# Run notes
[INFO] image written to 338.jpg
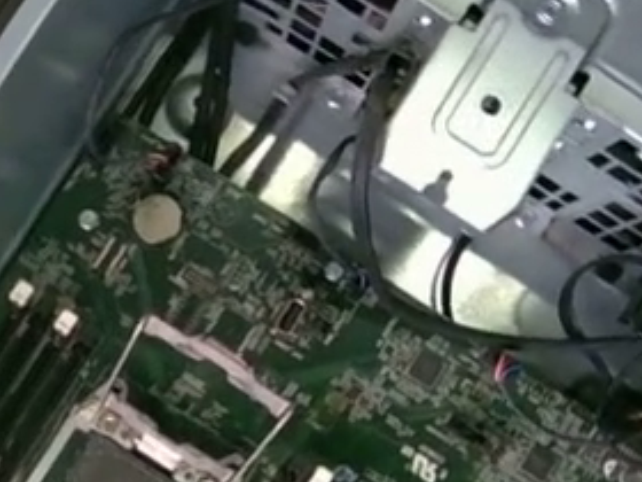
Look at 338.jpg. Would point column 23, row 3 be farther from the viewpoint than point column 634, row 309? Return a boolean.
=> false
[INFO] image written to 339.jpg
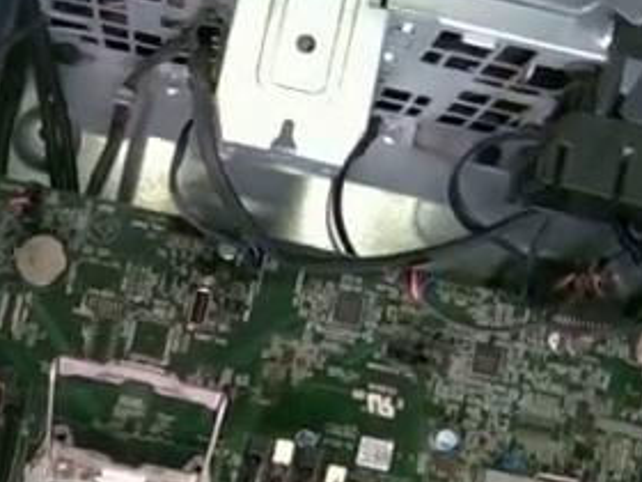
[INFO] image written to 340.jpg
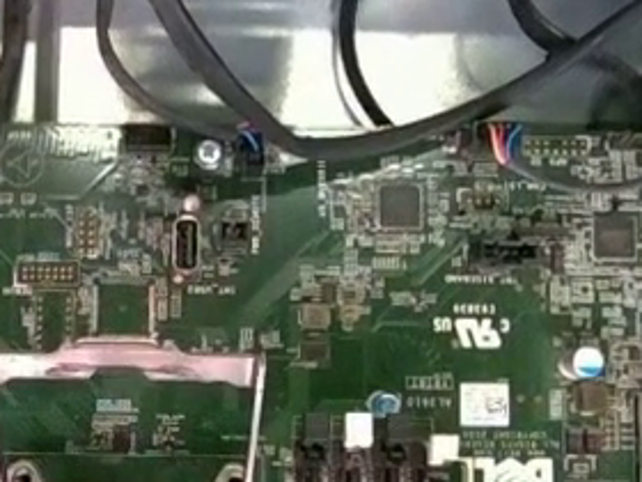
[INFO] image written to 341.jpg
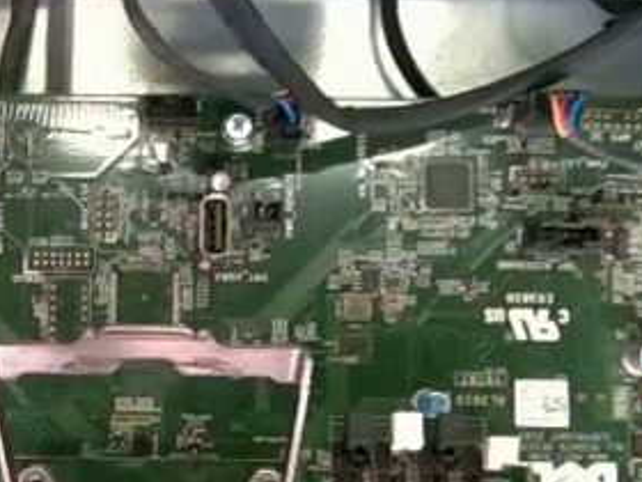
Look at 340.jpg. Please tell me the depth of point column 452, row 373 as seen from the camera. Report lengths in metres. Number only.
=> 0.250
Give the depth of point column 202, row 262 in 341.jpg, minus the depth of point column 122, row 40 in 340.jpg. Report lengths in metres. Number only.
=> -0.045
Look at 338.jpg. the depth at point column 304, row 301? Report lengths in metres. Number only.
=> 0.362
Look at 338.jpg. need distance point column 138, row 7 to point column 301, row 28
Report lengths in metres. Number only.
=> 0.071
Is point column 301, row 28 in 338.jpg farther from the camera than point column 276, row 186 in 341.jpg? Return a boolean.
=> true
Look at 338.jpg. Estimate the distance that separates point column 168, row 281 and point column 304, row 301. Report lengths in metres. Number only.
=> 0.054
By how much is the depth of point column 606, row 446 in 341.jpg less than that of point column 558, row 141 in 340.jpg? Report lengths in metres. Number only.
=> 0.038
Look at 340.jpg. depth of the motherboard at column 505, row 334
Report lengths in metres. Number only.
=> 0.254
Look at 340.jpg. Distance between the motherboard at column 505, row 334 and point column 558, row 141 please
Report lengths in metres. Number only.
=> 0.055
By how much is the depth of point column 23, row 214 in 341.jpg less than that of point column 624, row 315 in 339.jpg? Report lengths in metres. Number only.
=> 0.172
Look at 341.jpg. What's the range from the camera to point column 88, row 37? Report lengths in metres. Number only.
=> 0.242
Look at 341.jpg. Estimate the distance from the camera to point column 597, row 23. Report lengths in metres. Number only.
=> 0.266
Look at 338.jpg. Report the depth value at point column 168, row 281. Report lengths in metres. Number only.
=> 0.363
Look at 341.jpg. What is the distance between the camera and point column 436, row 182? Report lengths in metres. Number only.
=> 0.235
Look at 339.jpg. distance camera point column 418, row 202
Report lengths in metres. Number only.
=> 0.398
